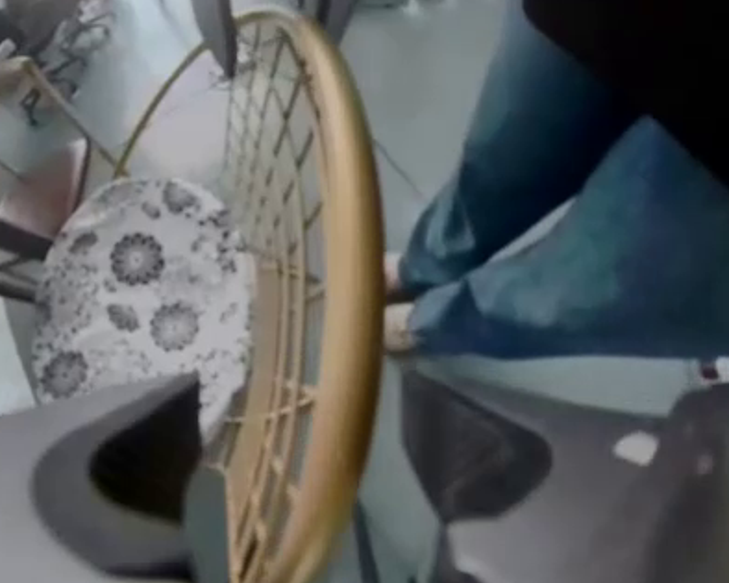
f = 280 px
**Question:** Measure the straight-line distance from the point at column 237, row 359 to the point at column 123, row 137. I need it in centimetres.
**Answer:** 147.4 centimetres

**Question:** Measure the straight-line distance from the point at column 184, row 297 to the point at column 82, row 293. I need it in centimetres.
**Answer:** 19.1 centimetres

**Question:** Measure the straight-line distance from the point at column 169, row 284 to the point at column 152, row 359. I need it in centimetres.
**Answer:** 10.6 centimetres

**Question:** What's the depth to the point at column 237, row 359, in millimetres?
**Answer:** 288 millimetres

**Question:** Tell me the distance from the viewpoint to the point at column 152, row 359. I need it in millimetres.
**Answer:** 301 millimetres

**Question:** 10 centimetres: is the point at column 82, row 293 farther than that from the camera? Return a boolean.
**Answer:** true

